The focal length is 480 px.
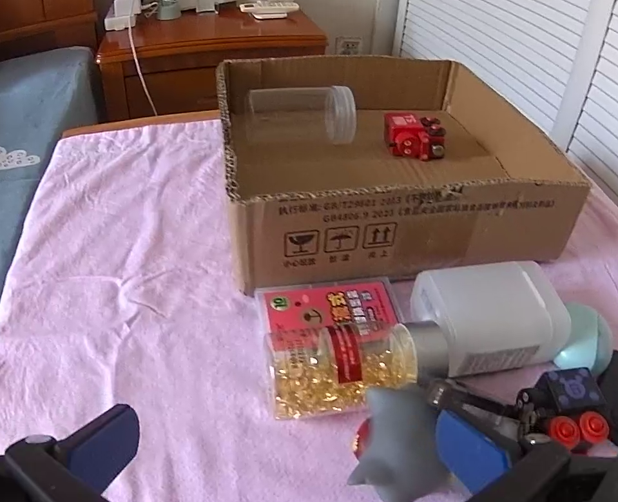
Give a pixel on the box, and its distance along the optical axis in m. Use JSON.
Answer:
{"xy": [396, 234], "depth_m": 0.289}

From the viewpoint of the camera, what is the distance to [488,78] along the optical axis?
954mm

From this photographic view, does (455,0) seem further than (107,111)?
Yes

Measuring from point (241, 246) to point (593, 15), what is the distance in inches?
26.68

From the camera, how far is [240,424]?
23.7 cm

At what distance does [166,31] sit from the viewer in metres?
0.930

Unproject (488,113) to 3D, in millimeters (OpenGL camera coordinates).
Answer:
(171, 134, -426)

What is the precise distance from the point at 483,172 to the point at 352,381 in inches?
10.12

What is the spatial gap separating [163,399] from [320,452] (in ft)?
0.296

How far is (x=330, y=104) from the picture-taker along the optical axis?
1.344 ft

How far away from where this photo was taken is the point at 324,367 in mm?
227

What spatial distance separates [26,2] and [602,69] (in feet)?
3.752

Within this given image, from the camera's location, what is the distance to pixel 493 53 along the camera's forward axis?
91.6 centimetres

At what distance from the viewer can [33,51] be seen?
0.912m

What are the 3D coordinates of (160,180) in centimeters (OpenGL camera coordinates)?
(-12.7, 6.2, -39.6)

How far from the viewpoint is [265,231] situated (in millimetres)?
266

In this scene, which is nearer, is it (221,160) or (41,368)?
(41,368)

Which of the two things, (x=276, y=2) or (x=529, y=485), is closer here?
(x=529, y=485)
